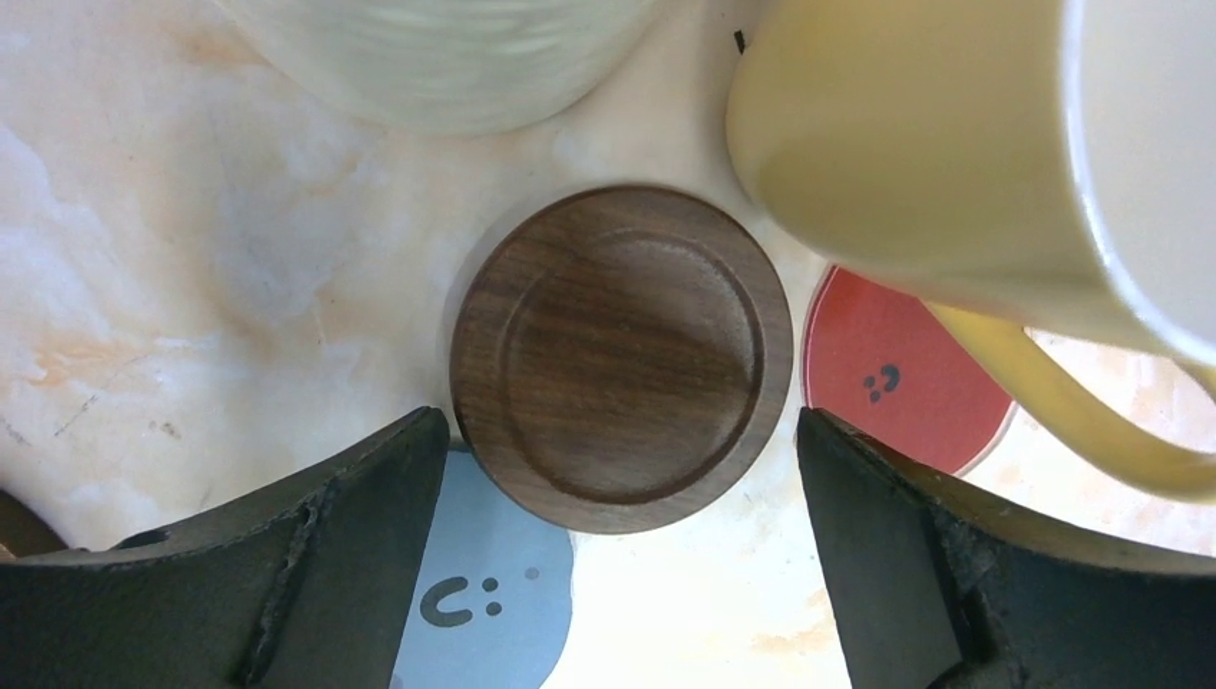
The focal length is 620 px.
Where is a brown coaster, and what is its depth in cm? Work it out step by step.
Location: (623, 338)
Edge pixels: (514, 499), (729, 219)
Size in the image = sqrt((729 - 514)^2 + (499 - 219)^2) = 353 px
Real size: about 8.8 cm
Depth = focal length * real size / size in the image = 620 * 8.8 / 353 = 15.5 cm
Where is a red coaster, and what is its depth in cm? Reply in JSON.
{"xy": [892, 376], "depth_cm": 18.5}
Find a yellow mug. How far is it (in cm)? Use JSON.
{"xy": [972, 139], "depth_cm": 7.1}
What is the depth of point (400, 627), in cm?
12.2
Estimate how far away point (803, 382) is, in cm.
17.8
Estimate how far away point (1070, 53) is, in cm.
5.8
